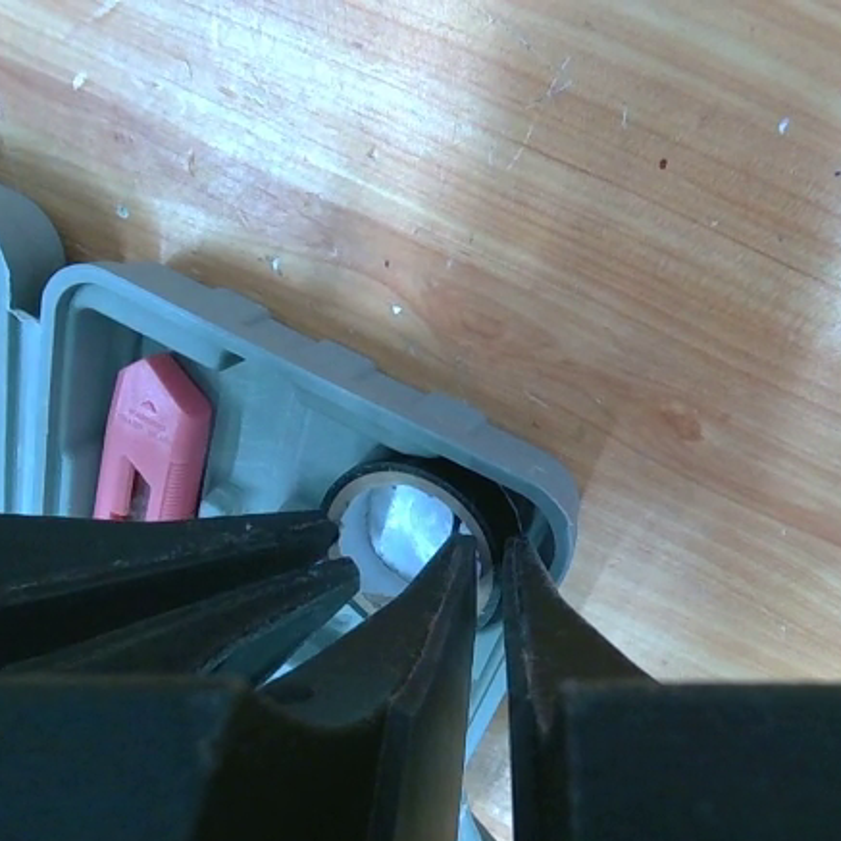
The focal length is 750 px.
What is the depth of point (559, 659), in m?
0.09
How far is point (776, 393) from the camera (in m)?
0.14
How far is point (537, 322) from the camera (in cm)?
15.1
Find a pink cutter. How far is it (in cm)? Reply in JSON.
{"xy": [156, 433], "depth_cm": 17.0}
